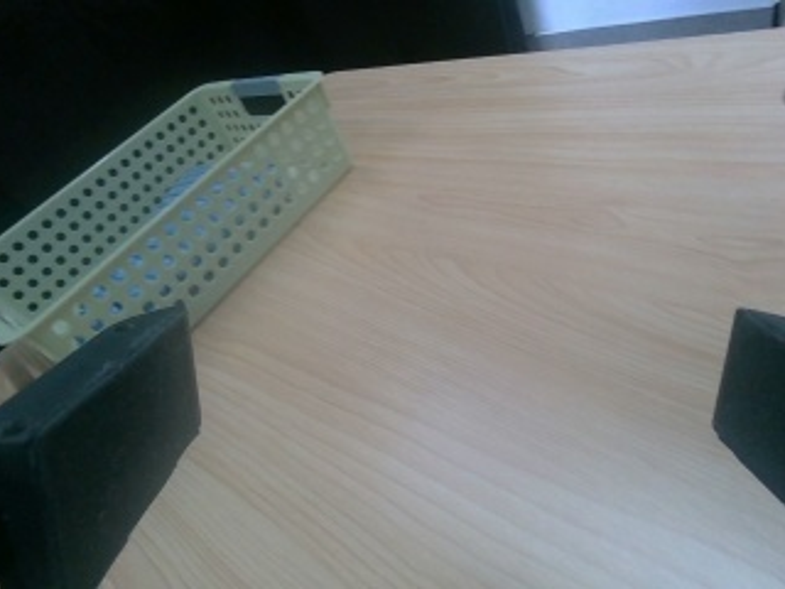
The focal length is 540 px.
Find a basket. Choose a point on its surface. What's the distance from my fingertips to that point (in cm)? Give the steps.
Where the fingertips would meet: at (448, 325), depth ≈ 11.2 cm
Basket: at (143, 234), depth ≈ 34.0 cm
Ahead = object depth - fingertip depth = 34.0 - 11.2 = 22.8 cm
Right of the fingertips ≈ -17.7 cm
Down from the fingertips ≈ -4.5 cm
Straight-line distance = sqrt(ahead^2 + right^2 + down^2) = sqrt(22.8^2 + (-17.7)^2 + (-4.5)^2) = 29.2 cm
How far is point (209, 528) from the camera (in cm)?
26.3
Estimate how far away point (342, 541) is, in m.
0.231
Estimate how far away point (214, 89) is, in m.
0.535
